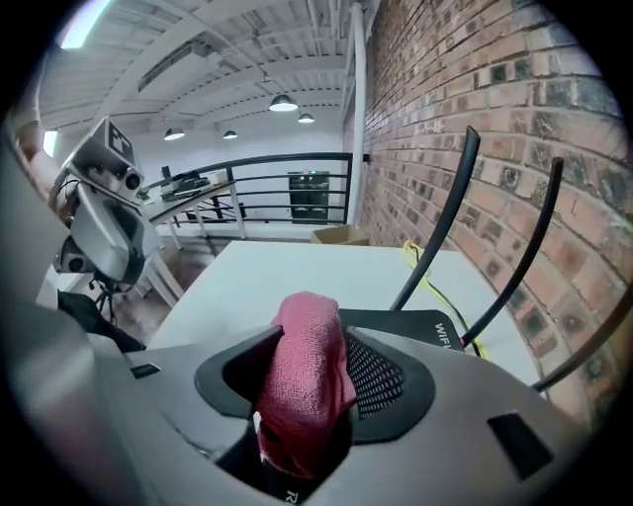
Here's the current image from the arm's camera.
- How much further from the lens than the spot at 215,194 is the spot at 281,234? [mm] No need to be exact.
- 657 mm
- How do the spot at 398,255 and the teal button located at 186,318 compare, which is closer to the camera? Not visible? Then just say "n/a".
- n/a
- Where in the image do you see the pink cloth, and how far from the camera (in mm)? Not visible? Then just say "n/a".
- 303,380, 66 mm
